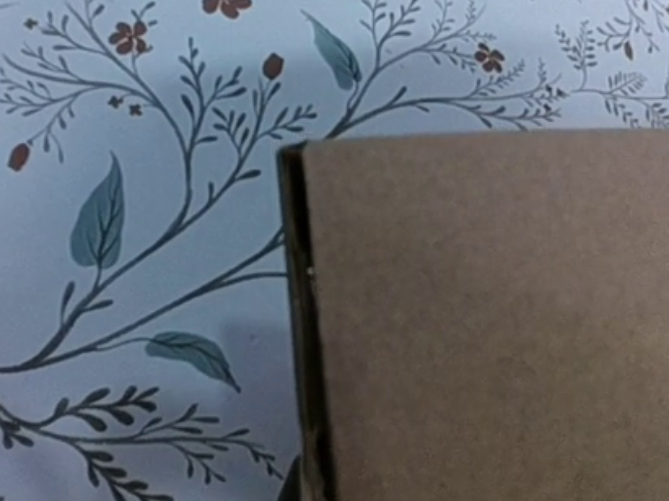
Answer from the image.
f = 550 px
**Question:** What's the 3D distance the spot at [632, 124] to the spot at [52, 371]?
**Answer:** 25.4 cm.

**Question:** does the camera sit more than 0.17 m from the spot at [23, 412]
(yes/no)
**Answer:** No.

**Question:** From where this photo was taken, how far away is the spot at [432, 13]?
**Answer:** 19.9 cm.

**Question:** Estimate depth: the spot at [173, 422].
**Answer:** 13.9 cm.

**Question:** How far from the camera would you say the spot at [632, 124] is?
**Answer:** 23.3 cm.

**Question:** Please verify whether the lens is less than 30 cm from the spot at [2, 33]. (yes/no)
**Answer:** Yes.

